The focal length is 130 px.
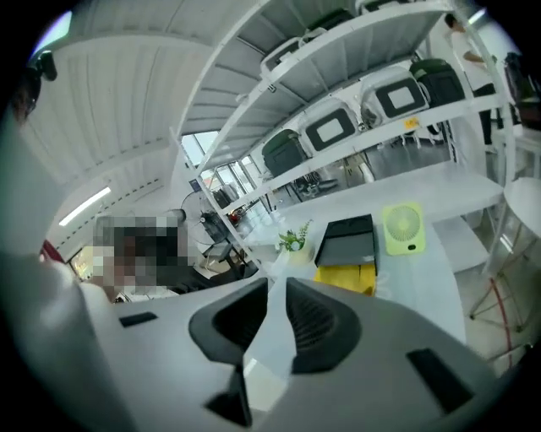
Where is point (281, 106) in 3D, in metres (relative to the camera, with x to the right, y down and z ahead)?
(0.044, -0.749, 0.722)

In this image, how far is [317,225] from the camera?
0.82m

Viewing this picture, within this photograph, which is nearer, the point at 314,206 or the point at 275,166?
the point at 275,166

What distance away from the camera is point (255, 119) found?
747 millimetres

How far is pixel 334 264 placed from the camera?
0.40m

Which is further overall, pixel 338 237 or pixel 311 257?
pixel 311 257

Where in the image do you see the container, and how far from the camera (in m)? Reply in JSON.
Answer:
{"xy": [347, 276], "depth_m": 0.376}

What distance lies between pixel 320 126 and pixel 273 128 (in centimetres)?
64.5

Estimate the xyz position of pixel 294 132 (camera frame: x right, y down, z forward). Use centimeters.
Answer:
(12.4, -51.6, 71.2)

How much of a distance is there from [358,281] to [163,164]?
3962mm

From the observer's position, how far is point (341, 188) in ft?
7.46

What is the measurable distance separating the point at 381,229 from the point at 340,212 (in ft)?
1.21

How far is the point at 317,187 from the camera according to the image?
261.3 cm

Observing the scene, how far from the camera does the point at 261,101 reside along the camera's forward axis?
555mm

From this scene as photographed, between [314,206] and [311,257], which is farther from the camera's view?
[314,206]

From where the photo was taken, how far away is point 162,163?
2.42 metres

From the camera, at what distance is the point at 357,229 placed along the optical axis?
17.67 inches

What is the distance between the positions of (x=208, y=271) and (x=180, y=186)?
2887mm
